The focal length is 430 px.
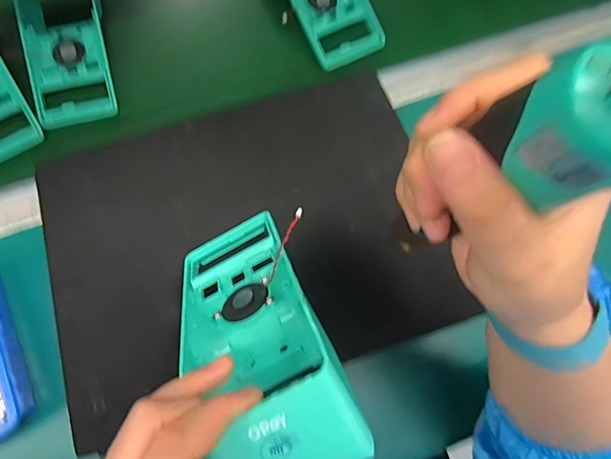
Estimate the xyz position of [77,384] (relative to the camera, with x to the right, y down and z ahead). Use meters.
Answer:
(-0.178, 0.119, 0.323)

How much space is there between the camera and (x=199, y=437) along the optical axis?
186 mm

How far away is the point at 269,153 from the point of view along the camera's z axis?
39.4 centimetres

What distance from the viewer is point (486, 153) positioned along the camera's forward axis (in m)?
0.157

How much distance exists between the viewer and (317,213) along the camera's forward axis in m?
0.397

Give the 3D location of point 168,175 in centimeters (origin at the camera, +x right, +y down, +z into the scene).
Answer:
(-12.5, -4.9, 37.0)

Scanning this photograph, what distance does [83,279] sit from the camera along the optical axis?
338 mm

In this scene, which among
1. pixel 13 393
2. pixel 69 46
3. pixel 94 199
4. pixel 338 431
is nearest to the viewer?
pixel 338 431

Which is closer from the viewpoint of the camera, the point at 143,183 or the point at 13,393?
the point at 13,393

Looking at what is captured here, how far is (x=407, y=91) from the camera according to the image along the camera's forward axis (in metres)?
0.467

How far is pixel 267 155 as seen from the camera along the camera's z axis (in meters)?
0.394

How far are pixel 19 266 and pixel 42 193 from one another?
0.071 metres

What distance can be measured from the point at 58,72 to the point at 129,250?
0.728 ft

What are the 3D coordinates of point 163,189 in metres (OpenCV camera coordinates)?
(-0.128, -0.036, 0.367)

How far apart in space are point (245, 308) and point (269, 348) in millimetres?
29

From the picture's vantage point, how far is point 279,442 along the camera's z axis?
8.26 inches

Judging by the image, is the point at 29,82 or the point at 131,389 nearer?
the point at 131,389

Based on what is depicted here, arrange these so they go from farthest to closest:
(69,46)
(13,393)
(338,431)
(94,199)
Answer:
(69,46) > (94,199) > (13,393) > (338,431)

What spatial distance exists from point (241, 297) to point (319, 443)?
0.109 metres

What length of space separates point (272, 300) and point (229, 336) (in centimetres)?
3.6

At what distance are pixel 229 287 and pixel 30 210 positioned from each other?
22.8 cm

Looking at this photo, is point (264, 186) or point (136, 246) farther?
point (264, 186)

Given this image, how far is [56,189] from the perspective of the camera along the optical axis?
35.7 cm
